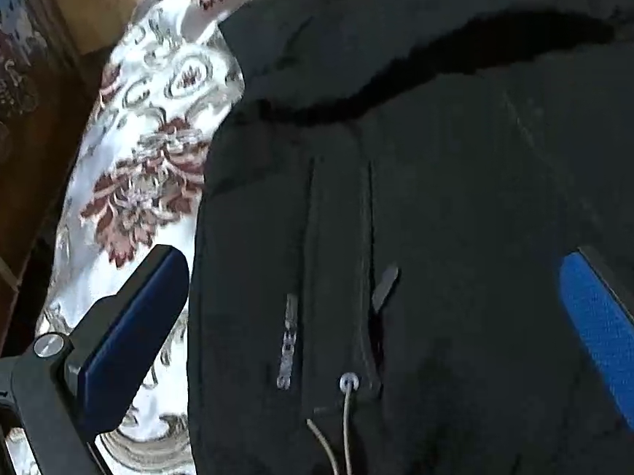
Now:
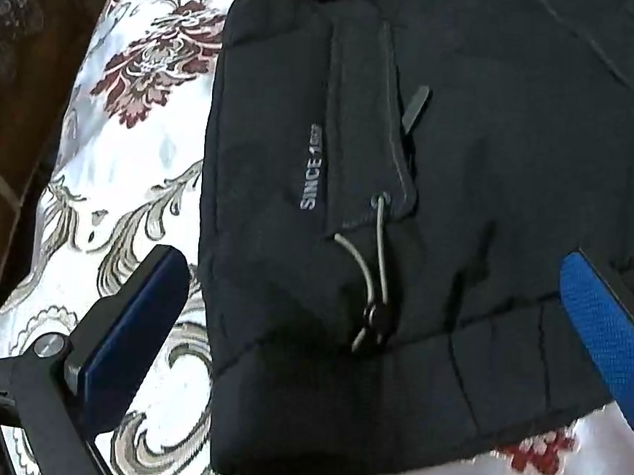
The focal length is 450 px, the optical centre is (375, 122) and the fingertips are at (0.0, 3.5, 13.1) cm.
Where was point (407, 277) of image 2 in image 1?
[370, 462]
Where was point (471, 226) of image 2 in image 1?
[430, 416]
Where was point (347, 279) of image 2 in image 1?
[317, 461]
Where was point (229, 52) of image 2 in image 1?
[210, 201]
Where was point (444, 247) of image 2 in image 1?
[405, 432]
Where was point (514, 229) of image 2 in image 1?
[467, 427]
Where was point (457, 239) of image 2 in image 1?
[418, 425]
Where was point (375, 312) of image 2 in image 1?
out of view
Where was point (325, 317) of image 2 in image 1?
out of view
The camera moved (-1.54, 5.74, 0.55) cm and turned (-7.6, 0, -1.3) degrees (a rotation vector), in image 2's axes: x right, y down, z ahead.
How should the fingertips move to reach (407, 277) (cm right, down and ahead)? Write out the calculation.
In image 1: (370, 462)
Lens distortion: too large to triangulate
Depth by eye ≈ 14.5 cm
Right of the camera ≈ 1.1 cm
Down from the camera ≈ 5.2 cm
From the fingertips = (right, down, depth) − fingertips = (1.1, 5.2, 14.5) − (0.0, 3.5, 13.1) = (1.1, 1.7, 1.4) cm
If I closed now, would that point be between the fingertips? no
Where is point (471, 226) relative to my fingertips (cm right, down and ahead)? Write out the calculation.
In image 1: (430, 416)
Lens distortion: too large to triangulate
Depth by eye ≈ 14.7 cm
Right of the camera = (x − centre x) × depth ÷ focal length = (471 − 375) × 14.7 ÷ 450 = 3.1 cm
Down from the camera = (y − centre y) × depth ÷ focal length = (226 − 122) × 14.7 ÷ 450 = 3.4 cm
From the fingertips = (right, down, depth) − fingertips = (3.1, 3.4, 14.7) − (0.0, 3.5, 13.1) = (3.1, -0.1, 1.6) cm
If I closed now, would that point be between the fingertips? no
